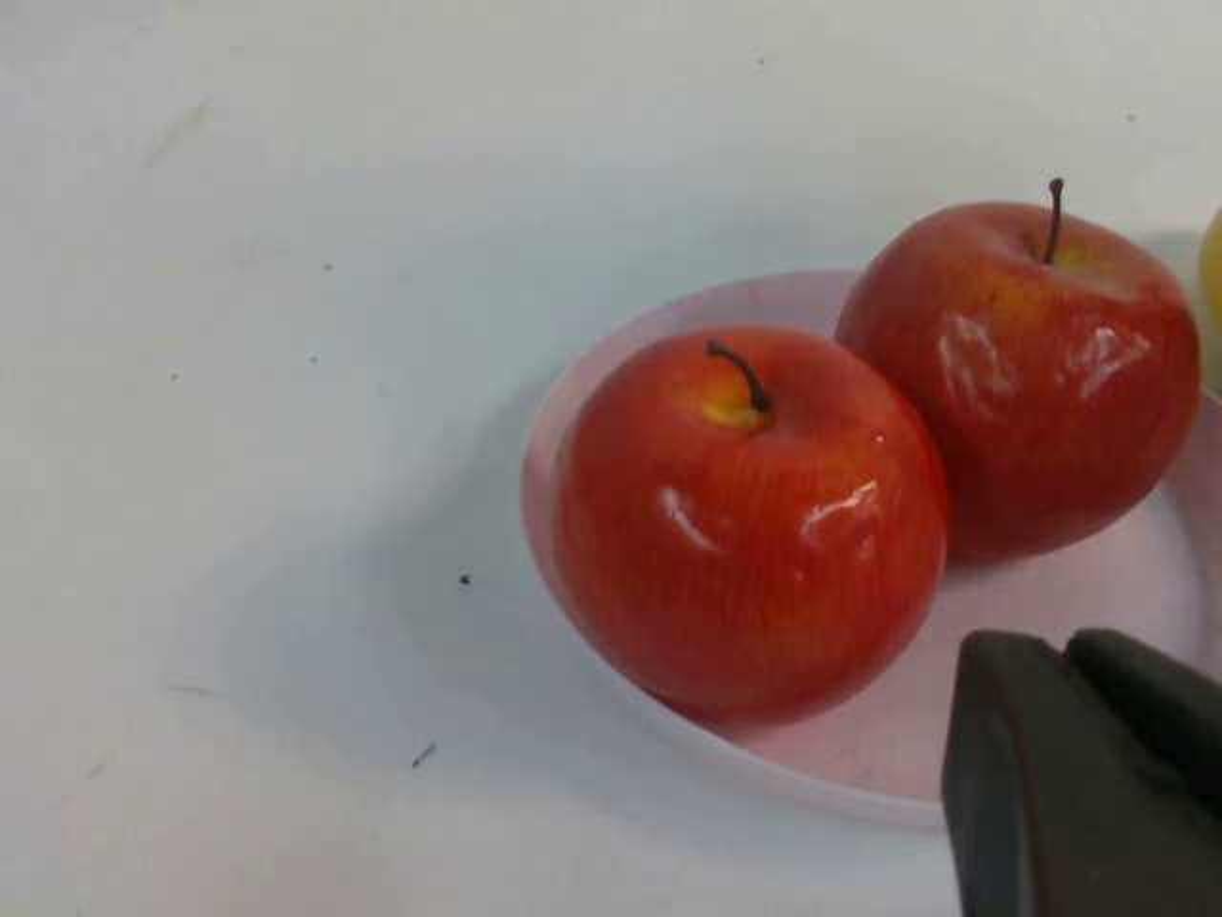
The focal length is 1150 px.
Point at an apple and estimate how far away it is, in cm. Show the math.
Pixel: (753, 505)
Opposite edges: (552, 525), (948, 525)
Size in the image = 948 - 552 = 396 px
Actual size ≈ 7.6 cm
Depth = focal length * actual size / size in the image = 1150 * 7.6 / 396 = 22.1 cm
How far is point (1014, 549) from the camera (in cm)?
25.8
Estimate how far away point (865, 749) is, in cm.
24.6
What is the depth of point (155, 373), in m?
0.350
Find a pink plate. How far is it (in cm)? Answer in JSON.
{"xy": [863, 759], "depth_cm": 24.4}
